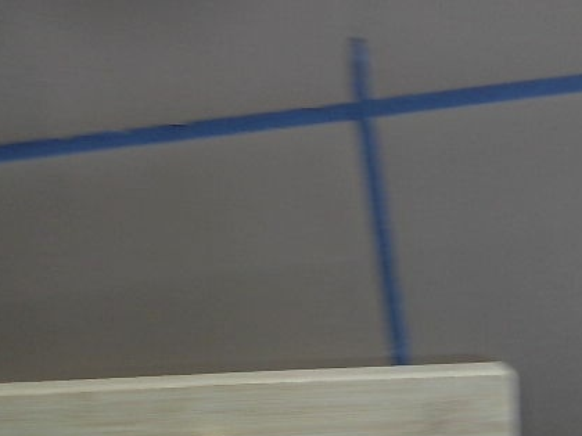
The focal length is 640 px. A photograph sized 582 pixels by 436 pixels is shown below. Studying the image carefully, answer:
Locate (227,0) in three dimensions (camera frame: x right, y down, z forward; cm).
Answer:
(-3.4, -11.9, 35.1)

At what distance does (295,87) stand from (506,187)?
132 millimetres

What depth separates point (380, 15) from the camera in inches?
13.99

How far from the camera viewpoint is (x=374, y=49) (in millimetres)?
357

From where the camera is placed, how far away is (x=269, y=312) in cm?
36.6

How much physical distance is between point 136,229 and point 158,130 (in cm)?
5.6

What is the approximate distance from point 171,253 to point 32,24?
0.146 meters

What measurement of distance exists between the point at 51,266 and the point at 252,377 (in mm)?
128

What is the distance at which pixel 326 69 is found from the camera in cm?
35.7

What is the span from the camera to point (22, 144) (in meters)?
0.352

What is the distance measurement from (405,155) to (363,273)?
2.78 inches

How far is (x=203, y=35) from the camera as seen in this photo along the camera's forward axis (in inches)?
13.86

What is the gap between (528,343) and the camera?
0.374 m

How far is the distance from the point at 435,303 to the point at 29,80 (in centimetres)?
25.8

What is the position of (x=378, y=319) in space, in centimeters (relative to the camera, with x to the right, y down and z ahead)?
(5.0, 5.8, 36.9)

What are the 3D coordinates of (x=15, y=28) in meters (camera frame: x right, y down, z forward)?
(-0.149, -0.103, 0.347)

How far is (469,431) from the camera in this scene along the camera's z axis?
361 mm

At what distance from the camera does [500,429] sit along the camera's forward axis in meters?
0.361
